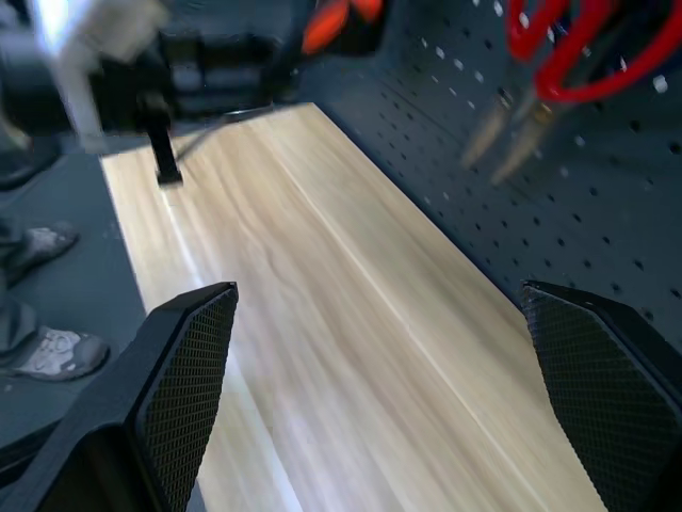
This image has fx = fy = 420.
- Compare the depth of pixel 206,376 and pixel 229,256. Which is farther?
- Pixel 229,256
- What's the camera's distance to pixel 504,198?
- Roughly 34.5 centimetres
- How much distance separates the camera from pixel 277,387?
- Roughly 32.4 centimetres
